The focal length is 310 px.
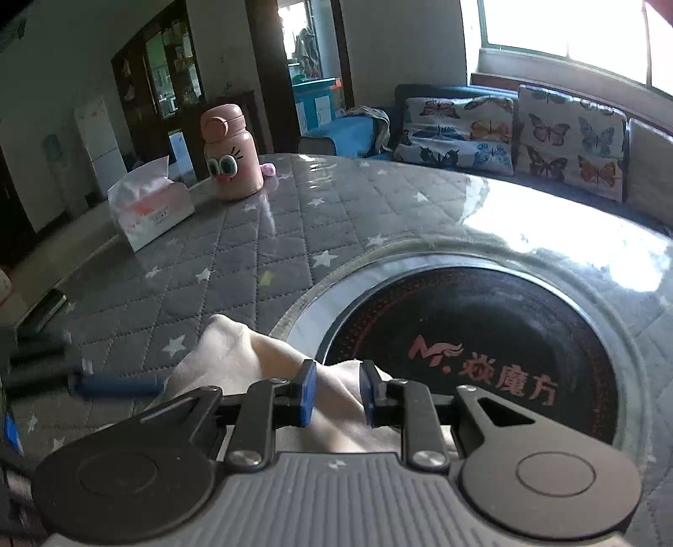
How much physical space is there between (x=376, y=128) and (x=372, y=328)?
1.549m

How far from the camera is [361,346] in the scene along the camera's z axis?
9.08 inches

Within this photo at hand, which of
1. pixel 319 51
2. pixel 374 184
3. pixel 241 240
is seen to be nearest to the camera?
pixel 241 240

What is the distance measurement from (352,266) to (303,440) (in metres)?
0.190

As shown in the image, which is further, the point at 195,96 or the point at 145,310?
the point at 195,96

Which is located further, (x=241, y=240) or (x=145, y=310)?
(x=241, y=240)

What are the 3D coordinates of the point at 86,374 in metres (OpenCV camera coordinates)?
(-0.139, 0.046, 0.128)

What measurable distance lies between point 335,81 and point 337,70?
1.528 ft

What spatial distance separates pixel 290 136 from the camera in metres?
2.514

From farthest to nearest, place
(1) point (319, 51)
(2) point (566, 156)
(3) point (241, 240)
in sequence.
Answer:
(1) point (319, 51)
(2) point (566, 156)
(3) point (241, 240)

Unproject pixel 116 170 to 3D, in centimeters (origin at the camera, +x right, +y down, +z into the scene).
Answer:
(-301.0, -166.5, 326.5)

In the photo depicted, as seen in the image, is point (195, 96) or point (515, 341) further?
point (195, 96)

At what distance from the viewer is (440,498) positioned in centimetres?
4.4

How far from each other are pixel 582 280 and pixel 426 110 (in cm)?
156.3

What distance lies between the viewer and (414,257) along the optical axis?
0.301 metres

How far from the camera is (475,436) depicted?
0.210 feet

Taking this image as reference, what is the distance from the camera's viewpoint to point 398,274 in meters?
0.286

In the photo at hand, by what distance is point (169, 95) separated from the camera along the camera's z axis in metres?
3.200

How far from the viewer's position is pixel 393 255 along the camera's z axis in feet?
1.006

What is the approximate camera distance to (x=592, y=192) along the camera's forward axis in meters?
1.080

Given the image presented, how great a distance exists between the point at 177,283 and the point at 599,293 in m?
0.441

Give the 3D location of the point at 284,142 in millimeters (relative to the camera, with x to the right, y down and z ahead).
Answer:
(-458, -1323, 2518)

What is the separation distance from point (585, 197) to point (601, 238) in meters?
1.175
